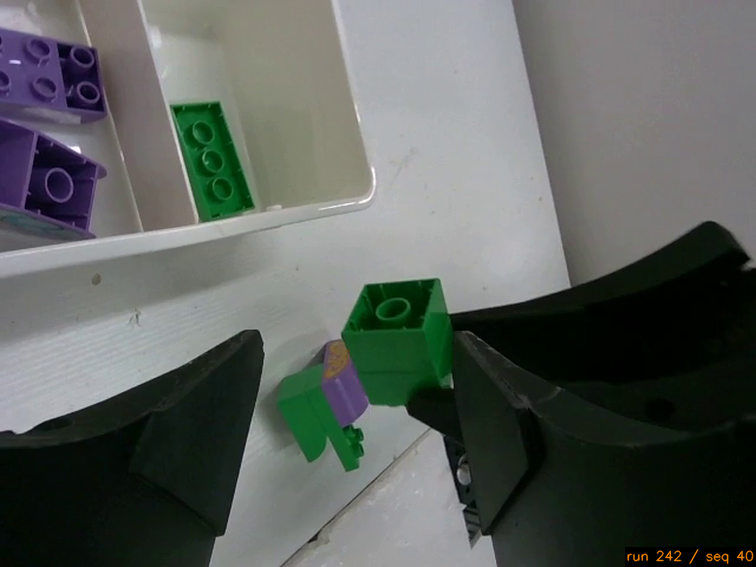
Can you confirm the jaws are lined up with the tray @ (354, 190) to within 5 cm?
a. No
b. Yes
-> b.
